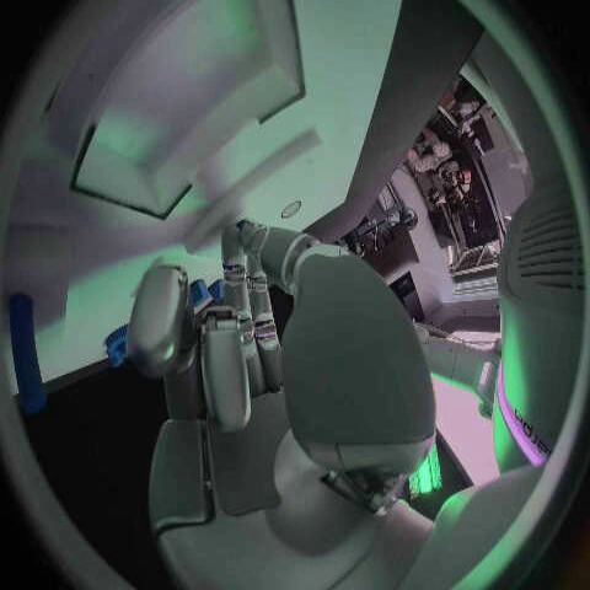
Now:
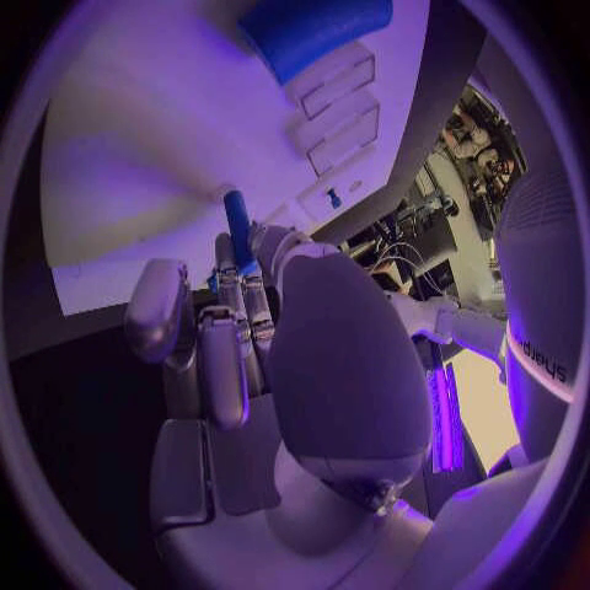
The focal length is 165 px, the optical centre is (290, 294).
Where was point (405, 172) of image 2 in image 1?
[367, 187]
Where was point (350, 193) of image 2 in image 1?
[287, 220]
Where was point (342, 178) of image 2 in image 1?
[258, 201]
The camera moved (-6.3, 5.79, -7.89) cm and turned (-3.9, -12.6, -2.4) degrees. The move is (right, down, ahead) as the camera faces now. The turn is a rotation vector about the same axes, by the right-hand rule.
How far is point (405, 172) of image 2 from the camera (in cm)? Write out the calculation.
Same point in image 1: (367, 187)
Lens distortion: too large to triangulate
Depth by eye: about 27.3 cm
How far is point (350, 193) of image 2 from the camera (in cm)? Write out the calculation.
Same point in image 1: (287, 220)
Lens distortion: too large to triangulate
Depth by eye: about 24.3 cm
